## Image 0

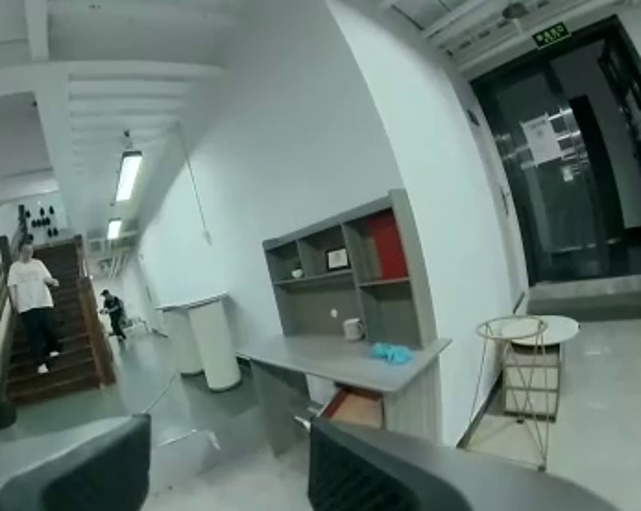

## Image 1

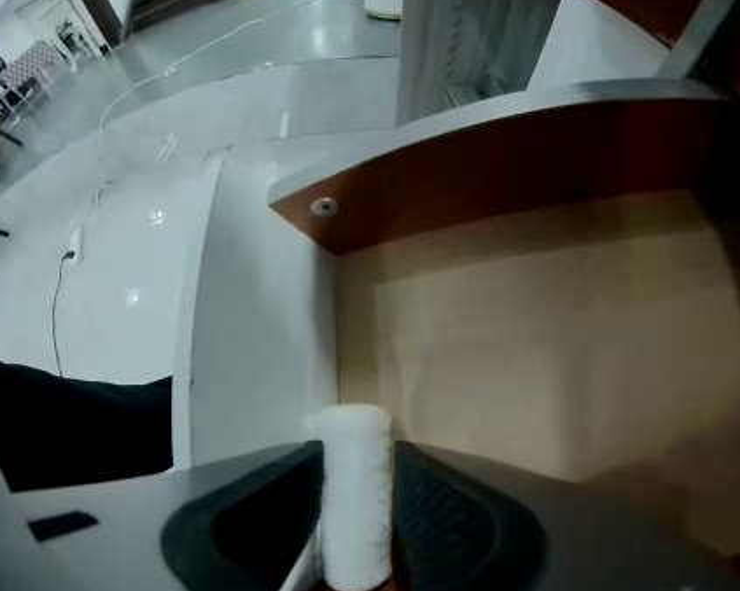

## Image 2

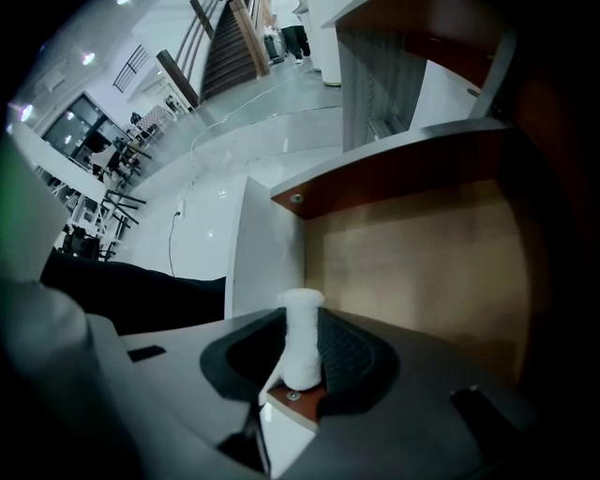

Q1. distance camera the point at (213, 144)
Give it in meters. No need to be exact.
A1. 0.9

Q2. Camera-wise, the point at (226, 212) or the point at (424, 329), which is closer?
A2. point at (424, 329)

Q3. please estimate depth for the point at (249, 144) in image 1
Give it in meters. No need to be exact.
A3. 1.0

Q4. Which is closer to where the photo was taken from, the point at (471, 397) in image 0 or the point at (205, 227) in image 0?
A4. point at (471, 397) in image 0

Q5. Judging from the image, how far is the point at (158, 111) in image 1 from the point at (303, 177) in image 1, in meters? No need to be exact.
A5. 1.2

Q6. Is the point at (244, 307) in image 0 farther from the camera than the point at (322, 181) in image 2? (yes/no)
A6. Yes

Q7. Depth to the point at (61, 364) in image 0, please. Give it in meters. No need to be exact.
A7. 2.3

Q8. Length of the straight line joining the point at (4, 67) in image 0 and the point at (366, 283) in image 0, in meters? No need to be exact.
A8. 2.4

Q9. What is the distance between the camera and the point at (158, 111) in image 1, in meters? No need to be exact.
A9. 0.7

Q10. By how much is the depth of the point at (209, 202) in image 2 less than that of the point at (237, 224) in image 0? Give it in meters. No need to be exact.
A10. 1.2

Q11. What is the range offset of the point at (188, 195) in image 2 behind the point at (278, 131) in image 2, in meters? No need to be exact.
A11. 0.2

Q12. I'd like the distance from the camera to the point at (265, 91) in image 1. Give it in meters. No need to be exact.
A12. 0.8

